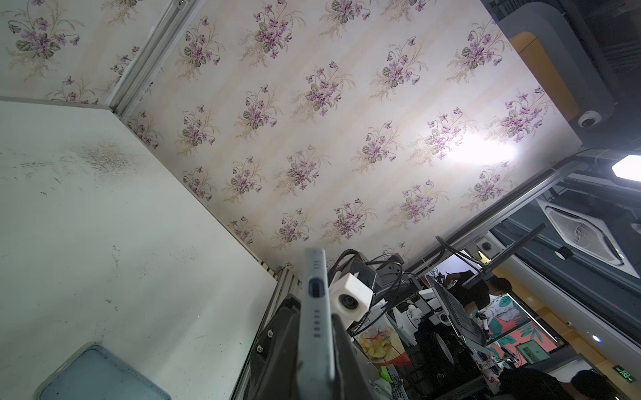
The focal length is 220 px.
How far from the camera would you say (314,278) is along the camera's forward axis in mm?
81

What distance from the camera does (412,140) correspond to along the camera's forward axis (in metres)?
0.70

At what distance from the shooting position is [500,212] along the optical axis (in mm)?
686

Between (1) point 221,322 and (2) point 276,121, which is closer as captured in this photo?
(1) point 221,322

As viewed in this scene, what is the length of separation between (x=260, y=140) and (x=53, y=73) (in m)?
0.49

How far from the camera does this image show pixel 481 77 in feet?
2.08

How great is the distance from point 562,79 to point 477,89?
6.502ft

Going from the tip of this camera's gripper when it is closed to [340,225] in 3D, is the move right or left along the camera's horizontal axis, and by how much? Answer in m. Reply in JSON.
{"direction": "right", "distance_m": 0.084}

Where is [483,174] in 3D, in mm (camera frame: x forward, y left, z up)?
(694, -517, 66)

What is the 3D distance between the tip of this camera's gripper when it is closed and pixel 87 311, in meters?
0.45

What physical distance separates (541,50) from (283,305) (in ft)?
8.61

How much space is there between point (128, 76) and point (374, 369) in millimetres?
1251

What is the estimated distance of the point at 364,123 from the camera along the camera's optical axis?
69.6 cm

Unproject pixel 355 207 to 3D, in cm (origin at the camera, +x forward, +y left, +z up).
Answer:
(76.5, -13.5, -3.2)

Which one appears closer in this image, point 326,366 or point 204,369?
point 326,366

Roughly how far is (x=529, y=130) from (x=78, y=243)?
3.607 feet

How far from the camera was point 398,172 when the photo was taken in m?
0.72

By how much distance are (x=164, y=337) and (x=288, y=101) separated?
2.034 ft

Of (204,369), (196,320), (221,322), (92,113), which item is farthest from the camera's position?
(92,113)

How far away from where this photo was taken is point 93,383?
1.009 feet

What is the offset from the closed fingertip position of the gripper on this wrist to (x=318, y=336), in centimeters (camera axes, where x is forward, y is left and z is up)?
(-2.6, -0.2, 1.1)

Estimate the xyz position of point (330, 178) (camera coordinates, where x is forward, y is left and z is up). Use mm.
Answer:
(749, -47, 60)

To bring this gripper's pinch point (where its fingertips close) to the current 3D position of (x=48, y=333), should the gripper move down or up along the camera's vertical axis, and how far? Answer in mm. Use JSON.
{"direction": "down", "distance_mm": 123}

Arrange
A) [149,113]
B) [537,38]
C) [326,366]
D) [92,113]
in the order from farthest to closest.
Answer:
[537,38] → [149,113] → [92,113] → [326,366]

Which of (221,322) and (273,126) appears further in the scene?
(273,126)

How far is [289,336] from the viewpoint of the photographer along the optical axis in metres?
0.08

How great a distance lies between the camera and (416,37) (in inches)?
24.70
